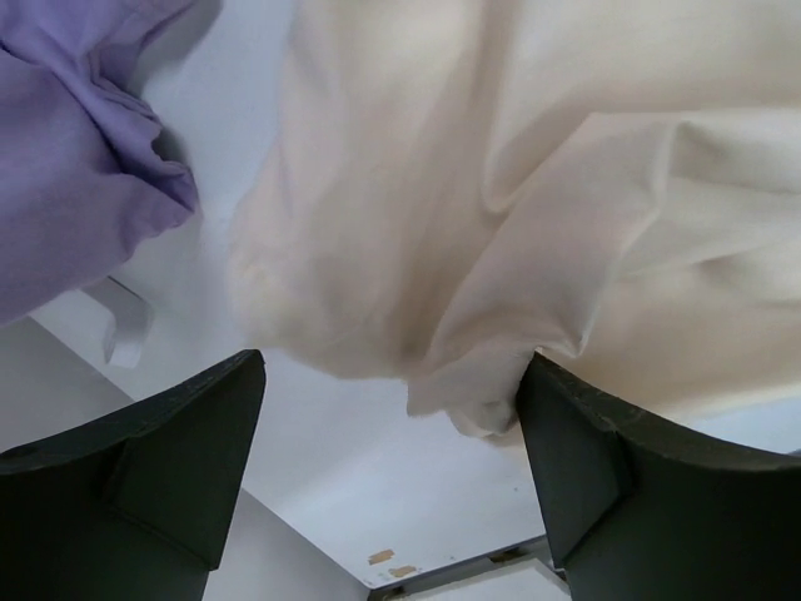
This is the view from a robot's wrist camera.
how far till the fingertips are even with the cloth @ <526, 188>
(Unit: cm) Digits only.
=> 5
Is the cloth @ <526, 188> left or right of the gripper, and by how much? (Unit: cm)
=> right by 5
